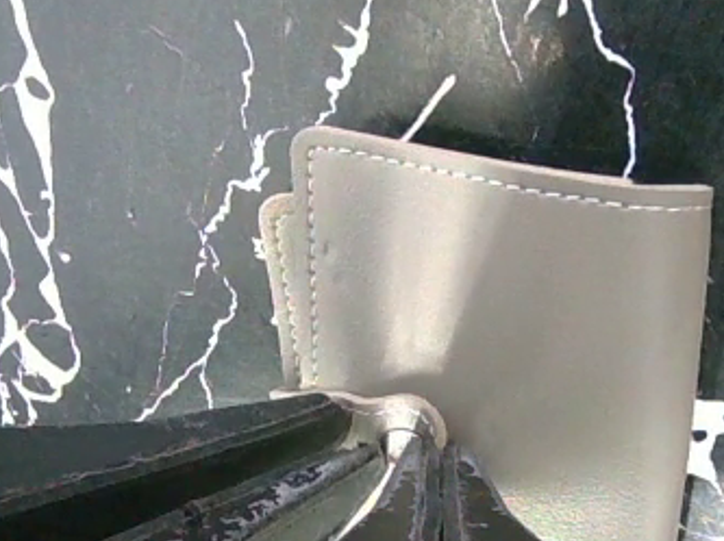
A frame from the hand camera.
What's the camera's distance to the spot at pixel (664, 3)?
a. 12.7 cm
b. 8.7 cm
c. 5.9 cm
a. 12.7 cm

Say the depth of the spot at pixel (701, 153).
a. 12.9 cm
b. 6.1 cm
a. 12.9 cm

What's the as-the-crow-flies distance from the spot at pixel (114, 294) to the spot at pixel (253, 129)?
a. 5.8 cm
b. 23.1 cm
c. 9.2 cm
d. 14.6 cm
a. 5.8 cm

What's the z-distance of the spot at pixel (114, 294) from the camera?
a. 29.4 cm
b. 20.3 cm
b. 20.3 cm

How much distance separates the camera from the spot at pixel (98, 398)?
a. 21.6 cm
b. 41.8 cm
a. 21.6 cm

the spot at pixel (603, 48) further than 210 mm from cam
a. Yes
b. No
b. No

